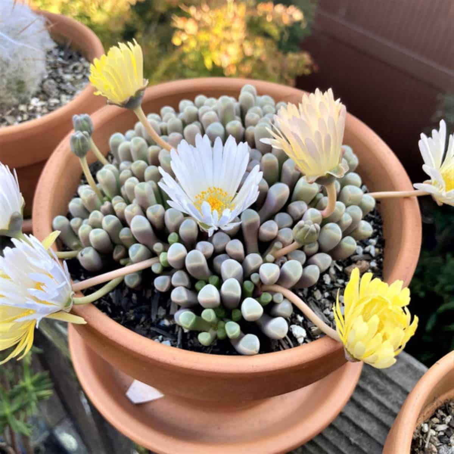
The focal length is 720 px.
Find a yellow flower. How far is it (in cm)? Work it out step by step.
Pixel: (374, 320)
Endpoints: (368, 273), (379, 367)
Size in pixels = √((379 - 368)² + (367 - 273)²) = 95 px
Real size ≈ 3.6 cm
Distance = focal length · real size / size in pixels = 720 · 3.6 / 95 = 27.3 cm
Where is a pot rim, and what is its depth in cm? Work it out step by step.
Pixel: (226, 360)
Endpoints: (41, 238), (420, 216)
Size in pixels = √((420 - 41)² + (238 - 216)²) = 380 px
Real size ≈ 16.5 cm
Distance = focal length · real size / size in pixels = 720 · 16.5 / 380 = 31.3 cm
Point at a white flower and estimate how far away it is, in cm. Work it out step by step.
Pixel: (211, 182)
Endpoints: (170, 154), (247, 206)
Size in pixels = √((247 - 170)² + (206 - 154)²) = 93 px
Real size ≈ 4.0 cm
Distance = focal length · real size / size in pixels = 720 · 4.0 / 93 = 31.0 cm
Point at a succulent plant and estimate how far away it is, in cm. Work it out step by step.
Pixel: (223, 254)
Endpoints: (75, 198), (354, 247)
Size in pixels = √((354 - 75)² + (247 - 198)²) = 283 px
Real size ≈ 13.0 cm
Distance = focal length · real size / size in pixels = 720 · 13.0 / 283 = 33.1 cm
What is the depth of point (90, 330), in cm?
31.8
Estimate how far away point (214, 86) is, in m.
0.426
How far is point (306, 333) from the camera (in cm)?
32.9
